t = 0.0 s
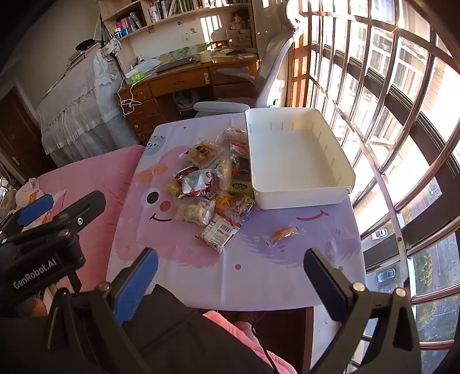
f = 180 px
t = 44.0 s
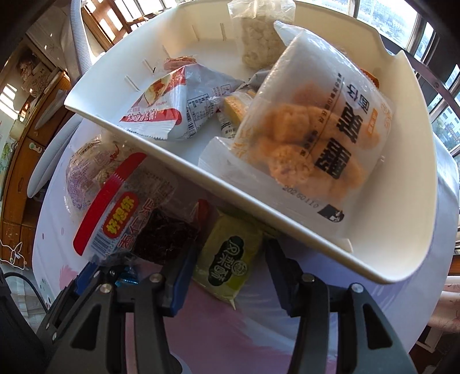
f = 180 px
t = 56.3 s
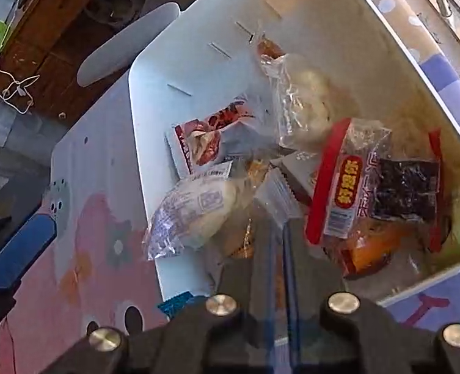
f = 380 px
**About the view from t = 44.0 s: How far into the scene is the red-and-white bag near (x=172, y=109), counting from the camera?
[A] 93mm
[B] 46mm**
A

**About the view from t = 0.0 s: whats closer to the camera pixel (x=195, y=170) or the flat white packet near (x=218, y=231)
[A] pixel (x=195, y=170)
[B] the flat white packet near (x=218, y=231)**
B

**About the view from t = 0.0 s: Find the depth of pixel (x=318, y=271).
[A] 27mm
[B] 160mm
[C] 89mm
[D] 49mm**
C

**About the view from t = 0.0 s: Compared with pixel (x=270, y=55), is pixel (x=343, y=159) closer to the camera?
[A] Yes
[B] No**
A

